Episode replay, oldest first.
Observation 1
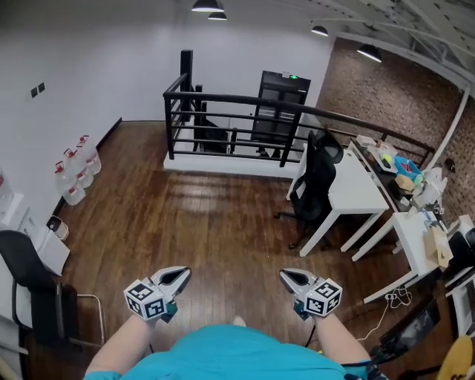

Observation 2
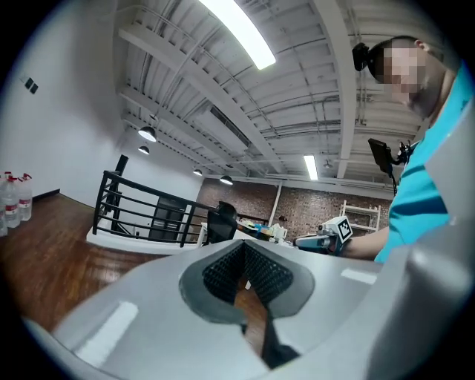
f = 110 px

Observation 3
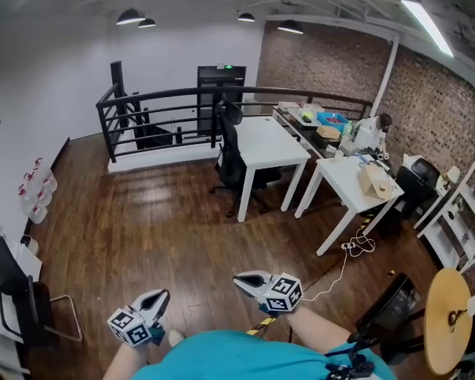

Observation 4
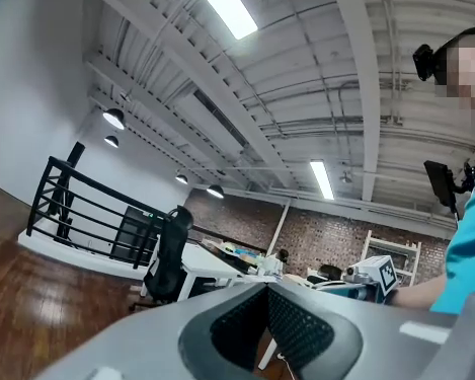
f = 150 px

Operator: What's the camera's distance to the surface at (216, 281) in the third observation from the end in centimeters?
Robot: Somewhere near 6.4cm.
